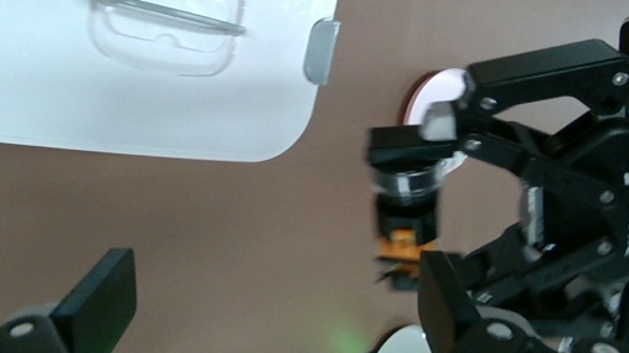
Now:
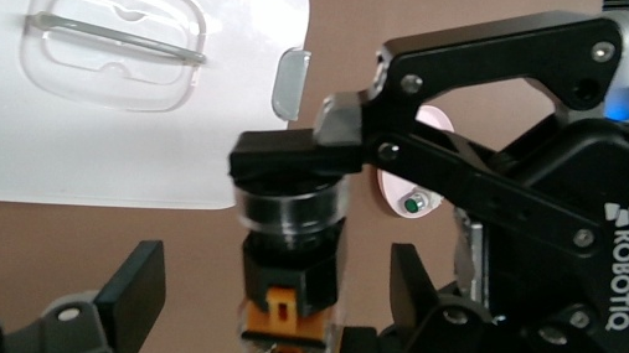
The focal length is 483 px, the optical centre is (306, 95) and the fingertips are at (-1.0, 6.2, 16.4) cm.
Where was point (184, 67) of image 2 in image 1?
[225, 36]
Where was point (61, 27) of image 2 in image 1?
[122, 4]
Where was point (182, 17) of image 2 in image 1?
out of view
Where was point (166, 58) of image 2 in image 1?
[210, 29]
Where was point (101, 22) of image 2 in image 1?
out of view
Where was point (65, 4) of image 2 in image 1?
out of view
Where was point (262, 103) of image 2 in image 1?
[294, 69]
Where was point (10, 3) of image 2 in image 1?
out of view
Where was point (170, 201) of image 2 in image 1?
[213, 153]
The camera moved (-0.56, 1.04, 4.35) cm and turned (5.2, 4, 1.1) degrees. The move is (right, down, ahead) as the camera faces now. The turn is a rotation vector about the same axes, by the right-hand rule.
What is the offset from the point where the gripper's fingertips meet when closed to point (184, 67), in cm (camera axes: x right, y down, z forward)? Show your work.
In image 1: (225, 36)
Lens distortion: small
Corrected for the turn = (225, 36) rotated by (-5.2, -4, -1.1) degrees = (190, 82)
Disparity in y = 82 - 67 = 15 px
Pixels from centre = 82 - 95 = -13 px
Depth = (focal length * move down - pixels from centre * move ahead) / disparity = (483 * 1.04 - (-13) * 4.35) / 15 = (502.32 - (-56.55)) / 15 = 558.87 / 15 = 37.3 cm
Right of the camera = (x - centre x) * depth / focal length = (184 - 306) * 37.3 / 483 = -9.4 cm
Down from the camera = (y - centre y) * depth / focal length = (67 - 95) * 37.3 / 483 = -2.2 cm
Offset = (right, down, depth) - fingertips = (-9.4, -2.2, 37.3) - (-1.0, 6.2, 16.4) = (-8.4, -8.4, 20.9) cm
Between the fingers? no
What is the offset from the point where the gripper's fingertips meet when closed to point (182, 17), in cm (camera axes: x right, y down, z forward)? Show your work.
In image 1: out of view, so can't triangulate
Estimated depth ≈ 36.5 cm
Right of the camera = (x - centre x) * depth / focal length = (182 - 306) * 36.5 / 483 = -9.4 cm
Down from the camera = (y - centre y) * depth / focal length = (17 - 95) * 36.5 / 483 = -5.9 cm
Offset = (right, down, depth) - fingertips = (-9.4, -5.9, 36.5) - (-1.0, 6.2, 16.4) = (-8.4, -12.1, 20.1) cm
Between the fingers? no
